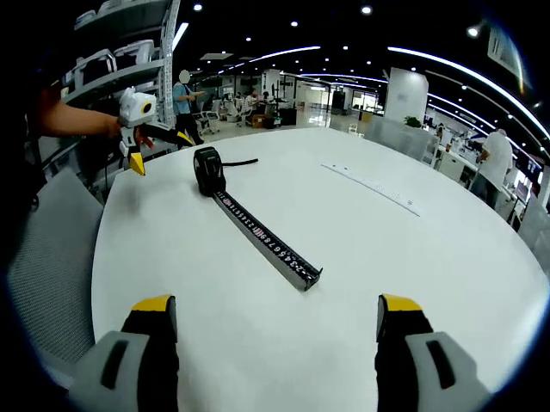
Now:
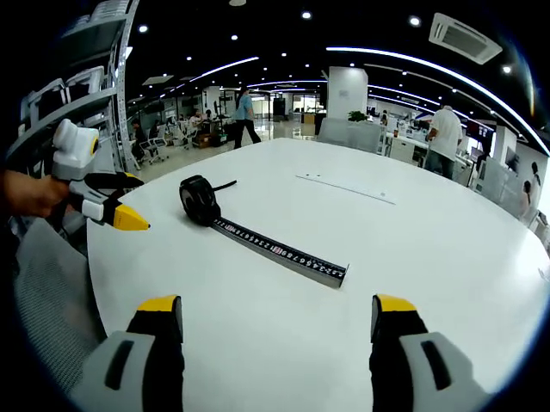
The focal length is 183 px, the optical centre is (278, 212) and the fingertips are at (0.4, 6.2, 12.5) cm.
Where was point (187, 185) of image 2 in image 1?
[198, 154]
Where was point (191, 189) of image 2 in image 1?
[200, 158]
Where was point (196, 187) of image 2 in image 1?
[204, 157]
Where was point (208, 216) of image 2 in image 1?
[212, 187]
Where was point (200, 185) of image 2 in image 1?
[208, 155]
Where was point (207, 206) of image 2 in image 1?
[212, 176]
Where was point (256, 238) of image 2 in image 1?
[244, 216]
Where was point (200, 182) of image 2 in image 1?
[210, 153]
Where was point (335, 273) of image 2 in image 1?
[304, 273]
